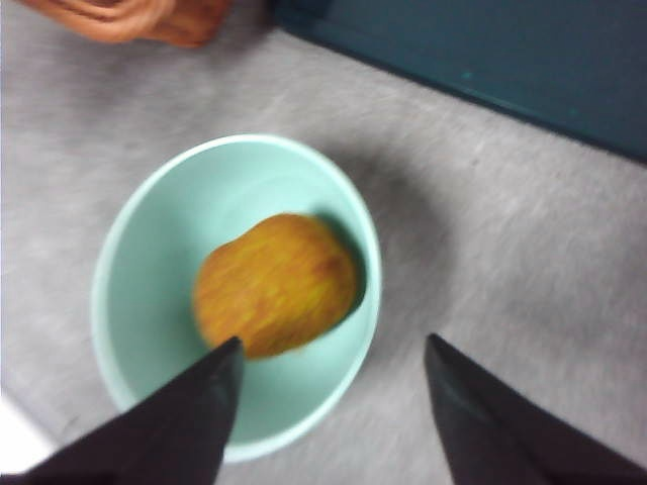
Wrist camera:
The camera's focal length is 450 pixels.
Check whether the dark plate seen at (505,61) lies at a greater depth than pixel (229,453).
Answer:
yes
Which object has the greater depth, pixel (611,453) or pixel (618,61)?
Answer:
pixel (618,61)
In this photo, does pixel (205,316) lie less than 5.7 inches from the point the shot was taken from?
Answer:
no
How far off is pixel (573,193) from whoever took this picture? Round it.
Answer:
about 8 inches
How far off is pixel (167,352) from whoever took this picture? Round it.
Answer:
about 8 inches
